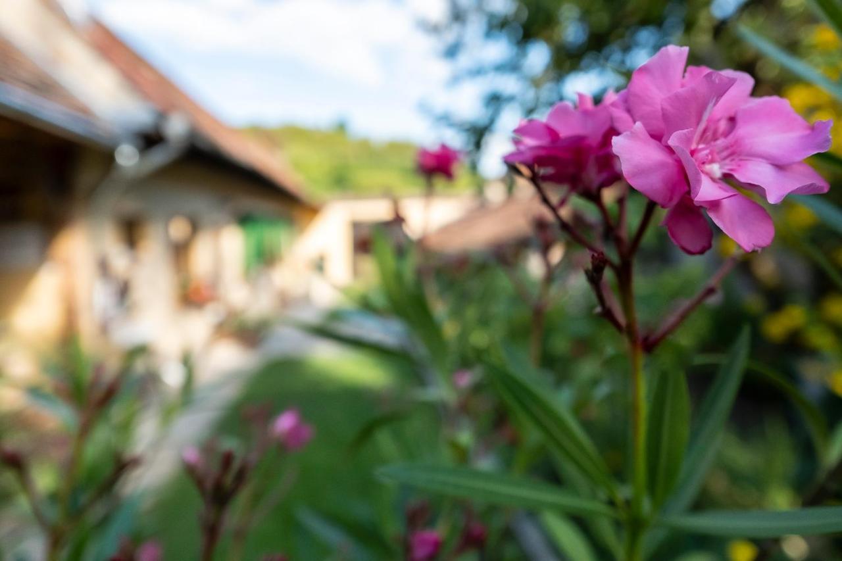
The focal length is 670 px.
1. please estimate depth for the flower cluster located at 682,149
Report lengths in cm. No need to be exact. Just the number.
24
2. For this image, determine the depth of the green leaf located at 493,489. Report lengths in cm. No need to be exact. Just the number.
27
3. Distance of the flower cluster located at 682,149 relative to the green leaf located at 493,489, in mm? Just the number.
147
